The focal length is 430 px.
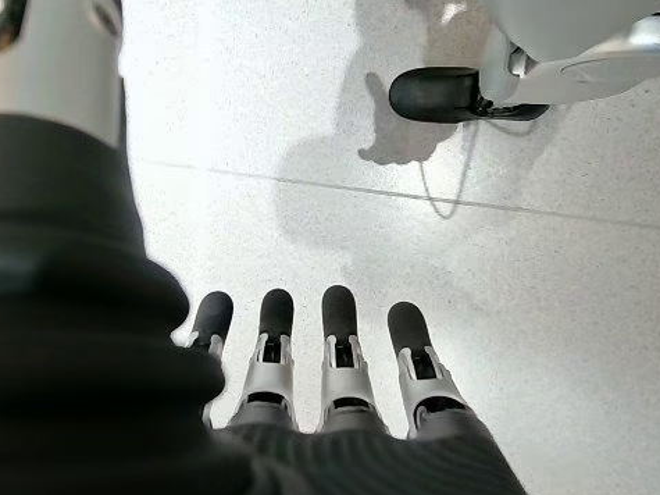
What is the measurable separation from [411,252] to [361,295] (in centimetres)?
9.8

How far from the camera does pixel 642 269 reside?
2.131ft

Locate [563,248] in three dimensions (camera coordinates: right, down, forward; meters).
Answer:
(0.313, -0.001, 0.638)

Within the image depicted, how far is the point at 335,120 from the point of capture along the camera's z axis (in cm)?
61.1

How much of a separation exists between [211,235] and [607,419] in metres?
0.63

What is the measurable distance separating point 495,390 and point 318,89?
50.0cm

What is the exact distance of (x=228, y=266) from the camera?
26.61 inches

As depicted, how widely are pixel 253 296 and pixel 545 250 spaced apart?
420mm

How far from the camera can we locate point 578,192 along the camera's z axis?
0.63m

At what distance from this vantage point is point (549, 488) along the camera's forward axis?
28.06 inches

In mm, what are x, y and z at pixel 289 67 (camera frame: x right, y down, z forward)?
(-57, -254, 602)

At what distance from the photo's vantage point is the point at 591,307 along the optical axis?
654 millimetres

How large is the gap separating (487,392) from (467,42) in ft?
1.60

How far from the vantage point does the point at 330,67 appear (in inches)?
23.44

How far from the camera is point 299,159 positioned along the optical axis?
62.9 cm

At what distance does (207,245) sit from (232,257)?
4.5 centimetres

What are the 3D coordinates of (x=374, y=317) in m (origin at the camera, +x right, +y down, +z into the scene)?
(0.065, 0.105, 0.676)

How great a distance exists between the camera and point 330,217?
64.3 cm
